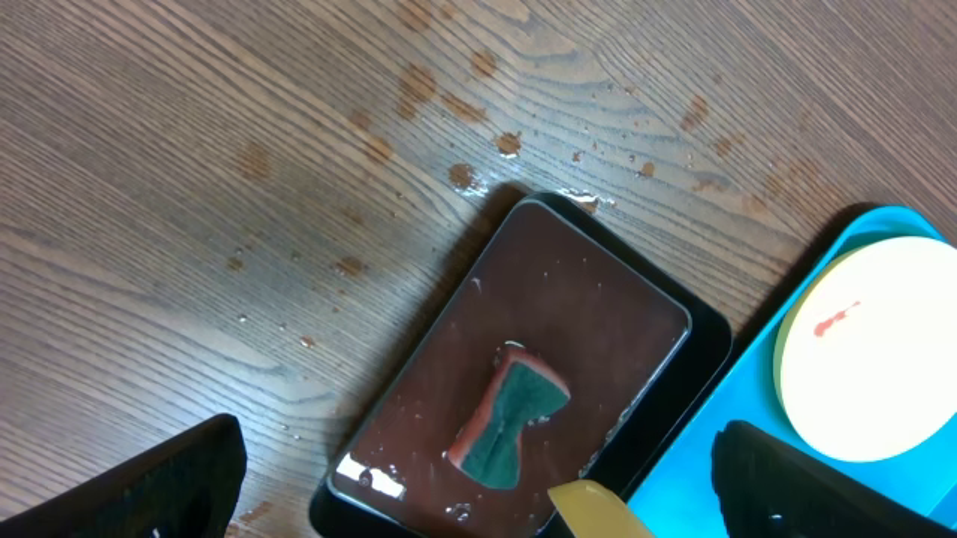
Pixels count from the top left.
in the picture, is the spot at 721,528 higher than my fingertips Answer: no
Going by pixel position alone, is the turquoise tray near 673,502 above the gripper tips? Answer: no
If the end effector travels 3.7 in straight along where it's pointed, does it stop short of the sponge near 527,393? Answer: yes
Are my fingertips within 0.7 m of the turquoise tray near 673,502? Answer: yes
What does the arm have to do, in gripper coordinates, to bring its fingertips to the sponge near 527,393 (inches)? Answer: right 1.2 / down 5.8 / forward 7.4
